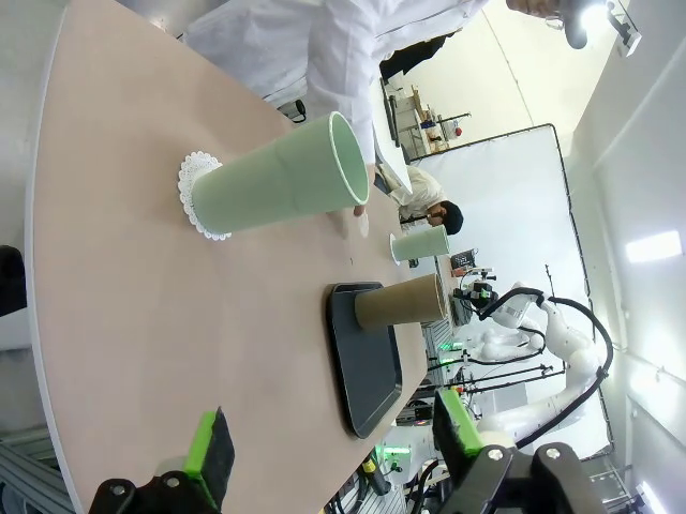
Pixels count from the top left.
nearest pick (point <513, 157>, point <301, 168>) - Point <301, 168>.
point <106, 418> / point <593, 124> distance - 400 centimeters.
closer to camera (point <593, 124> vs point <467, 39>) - Point <593, 124>.
